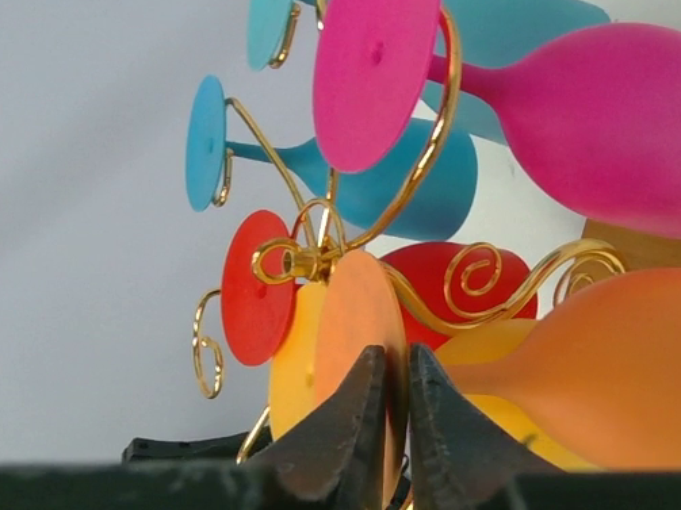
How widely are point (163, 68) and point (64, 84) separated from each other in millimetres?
103

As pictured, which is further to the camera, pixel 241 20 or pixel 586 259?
pixel 241 20

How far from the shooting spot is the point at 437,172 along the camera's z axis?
0.36 metres

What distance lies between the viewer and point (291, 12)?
24.6 centimetres

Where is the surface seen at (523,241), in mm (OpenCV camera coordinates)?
(184, -14, 571)

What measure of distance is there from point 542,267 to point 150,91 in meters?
0.53

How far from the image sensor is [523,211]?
1.884 feet

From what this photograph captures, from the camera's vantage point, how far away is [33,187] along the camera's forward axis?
0.67 metres

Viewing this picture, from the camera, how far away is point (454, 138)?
364 mm

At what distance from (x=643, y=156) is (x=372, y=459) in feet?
0.56

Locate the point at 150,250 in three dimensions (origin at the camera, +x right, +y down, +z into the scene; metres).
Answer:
(-0.228, -0.004, 0.742)

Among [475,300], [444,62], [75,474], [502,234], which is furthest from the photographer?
[502,234]

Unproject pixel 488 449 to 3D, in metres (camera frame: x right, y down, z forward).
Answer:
(0.020, 0.027, 0.078)

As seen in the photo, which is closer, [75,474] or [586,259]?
[75,474]

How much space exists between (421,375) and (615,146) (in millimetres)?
134

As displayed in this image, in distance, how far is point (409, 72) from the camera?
158 millimetres

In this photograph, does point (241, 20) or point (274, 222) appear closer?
point (274, 222)

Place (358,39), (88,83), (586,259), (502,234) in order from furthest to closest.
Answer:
(88,83)
(502,234)
(586,259)
(358,39)

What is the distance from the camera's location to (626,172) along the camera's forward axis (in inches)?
8.13

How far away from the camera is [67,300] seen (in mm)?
715

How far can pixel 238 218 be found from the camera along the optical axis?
0.78 metres

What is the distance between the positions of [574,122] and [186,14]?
0.60 meters

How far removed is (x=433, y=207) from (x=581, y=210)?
152mm
